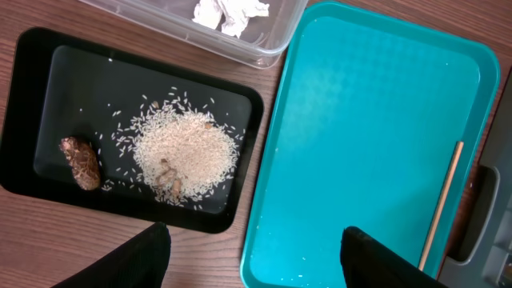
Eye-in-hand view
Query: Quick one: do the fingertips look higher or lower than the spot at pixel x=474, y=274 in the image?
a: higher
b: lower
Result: a
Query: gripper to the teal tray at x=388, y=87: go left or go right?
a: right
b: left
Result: a
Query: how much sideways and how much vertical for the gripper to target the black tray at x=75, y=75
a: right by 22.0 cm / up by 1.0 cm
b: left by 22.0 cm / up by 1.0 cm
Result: b
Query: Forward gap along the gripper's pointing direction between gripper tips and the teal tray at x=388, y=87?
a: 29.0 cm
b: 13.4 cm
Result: a
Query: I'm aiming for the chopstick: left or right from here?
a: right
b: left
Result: a
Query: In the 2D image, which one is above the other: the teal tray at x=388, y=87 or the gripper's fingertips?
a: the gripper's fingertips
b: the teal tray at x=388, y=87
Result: b
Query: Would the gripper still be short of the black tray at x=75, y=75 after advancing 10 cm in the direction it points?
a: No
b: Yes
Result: b
